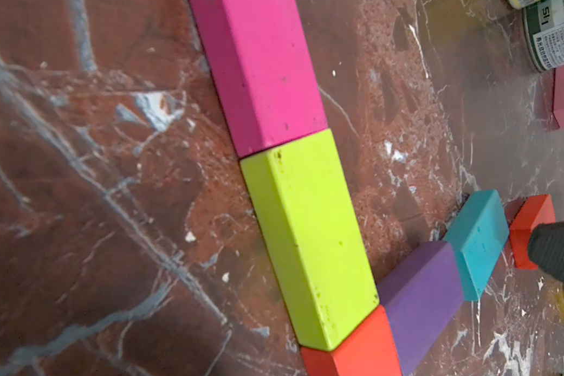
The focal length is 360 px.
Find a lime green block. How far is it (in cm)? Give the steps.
Position in the image: (294, 175)
Edges: (284, 144), (346, 337)
Apparent size = sqrt((346 - 284)^2 + (337 - 144)^2) = 203 px
Physical size ≈ 5.9 cm
Depth = focal length * physical size / apparent size = 360 * 5.9 / 203 = 10.5 cm
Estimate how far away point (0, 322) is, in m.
0.072
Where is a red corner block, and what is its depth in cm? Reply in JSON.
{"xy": [355, 373], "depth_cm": 11.7}
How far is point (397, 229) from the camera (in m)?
0.166
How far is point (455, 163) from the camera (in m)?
0.210
